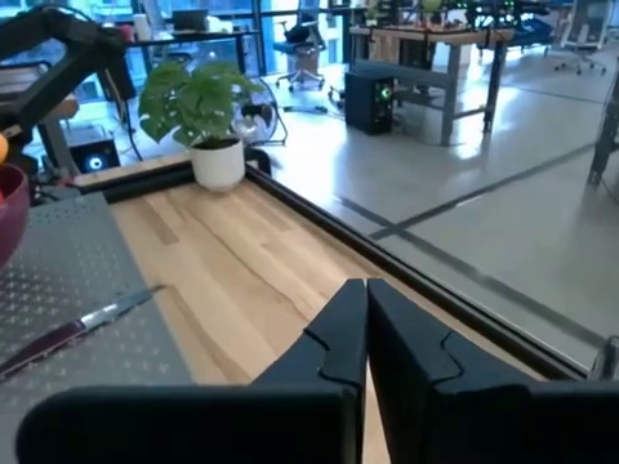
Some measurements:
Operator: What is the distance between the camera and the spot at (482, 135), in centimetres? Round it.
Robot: 351 cm, roughly.
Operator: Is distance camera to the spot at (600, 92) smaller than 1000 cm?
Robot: yes
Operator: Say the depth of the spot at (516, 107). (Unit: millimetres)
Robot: Somewhere near 4150 mm.
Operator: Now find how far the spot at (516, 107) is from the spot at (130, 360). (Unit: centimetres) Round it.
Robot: Roughly 468 cm in a straight line.
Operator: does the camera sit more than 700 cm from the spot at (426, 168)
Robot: no
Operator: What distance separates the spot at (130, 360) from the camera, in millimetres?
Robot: Depth: 253 mm.
